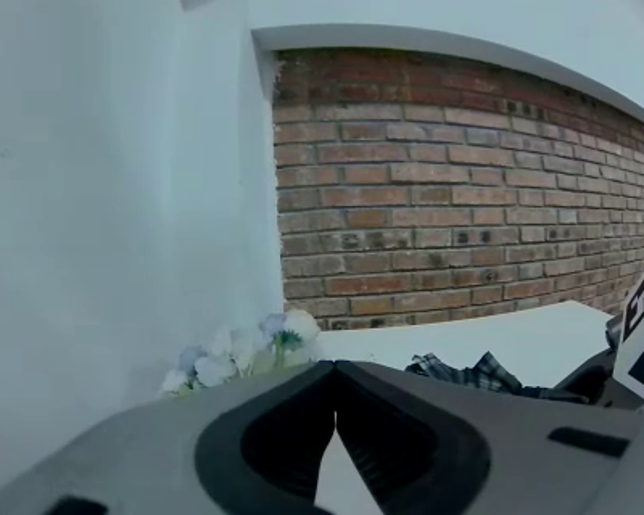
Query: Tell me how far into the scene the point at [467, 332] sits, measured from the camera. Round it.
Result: Roughly 40 centimetres
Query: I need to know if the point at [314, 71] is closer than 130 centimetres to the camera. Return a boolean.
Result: True
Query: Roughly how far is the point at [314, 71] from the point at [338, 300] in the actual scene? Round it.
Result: Roughly 64 centimetres
